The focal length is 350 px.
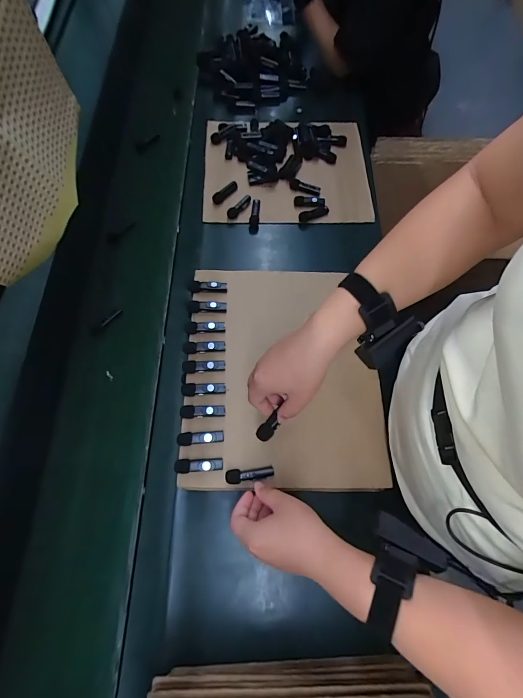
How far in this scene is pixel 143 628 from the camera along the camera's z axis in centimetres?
45.6

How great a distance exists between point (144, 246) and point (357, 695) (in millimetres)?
740

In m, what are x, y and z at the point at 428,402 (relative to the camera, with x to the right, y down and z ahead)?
(0.184, 0.059, 0.387)

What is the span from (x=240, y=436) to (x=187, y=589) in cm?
21.8

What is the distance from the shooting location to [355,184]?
80.7cm

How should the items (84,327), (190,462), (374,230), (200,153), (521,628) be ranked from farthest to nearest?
(200,153) → (374,230) → (84,327) → (190,462) → (521,628)

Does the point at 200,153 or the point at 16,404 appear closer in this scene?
the point at 16,404

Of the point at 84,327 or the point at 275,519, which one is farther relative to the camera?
the point at 84,327

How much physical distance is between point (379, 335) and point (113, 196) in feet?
2.133

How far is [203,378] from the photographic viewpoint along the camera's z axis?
53.1 centimetres

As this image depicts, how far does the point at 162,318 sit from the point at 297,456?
337 mm

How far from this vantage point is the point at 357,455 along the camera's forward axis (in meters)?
0.496

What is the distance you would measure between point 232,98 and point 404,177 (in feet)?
1.516

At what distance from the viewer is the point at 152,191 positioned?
759 millimetres

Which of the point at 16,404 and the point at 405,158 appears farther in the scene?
the point at 405,158

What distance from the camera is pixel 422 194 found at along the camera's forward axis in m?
0.898

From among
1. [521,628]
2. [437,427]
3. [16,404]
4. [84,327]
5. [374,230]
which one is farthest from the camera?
[374,230]

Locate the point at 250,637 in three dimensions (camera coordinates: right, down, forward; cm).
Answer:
(-1.5, 38.2, 46.3)

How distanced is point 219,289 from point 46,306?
0.966 ft

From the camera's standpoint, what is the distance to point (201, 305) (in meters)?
0.567

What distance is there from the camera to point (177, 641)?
1.495 ft

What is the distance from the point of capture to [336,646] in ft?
1.513

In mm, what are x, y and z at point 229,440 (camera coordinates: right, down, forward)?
(-46, 128, 492)
